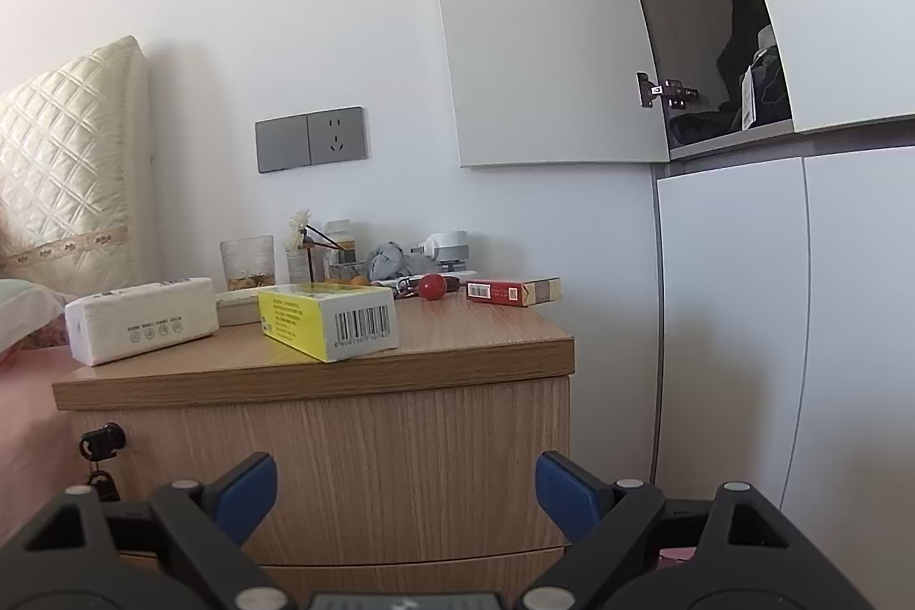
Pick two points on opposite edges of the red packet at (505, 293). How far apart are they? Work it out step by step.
True size ≈ 9.8 cm
Endpoints: (464, 294), (561, 292)
Size in the image = √((561 − 464)² + (294 − 292)²) = 97 px
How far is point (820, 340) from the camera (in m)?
0.38
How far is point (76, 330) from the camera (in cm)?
37.3
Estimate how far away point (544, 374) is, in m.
0.31
